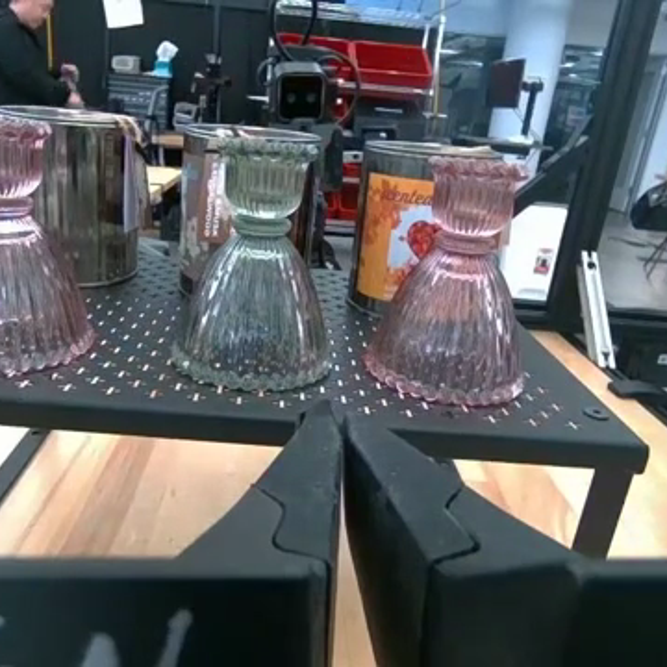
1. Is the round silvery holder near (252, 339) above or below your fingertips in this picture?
Above
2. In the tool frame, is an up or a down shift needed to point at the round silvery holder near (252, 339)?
Down
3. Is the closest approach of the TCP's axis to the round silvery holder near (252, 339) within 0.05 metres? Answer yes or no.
Yes
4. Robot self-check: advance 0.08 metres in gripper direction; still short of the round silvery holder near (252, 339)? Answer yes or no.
Yes
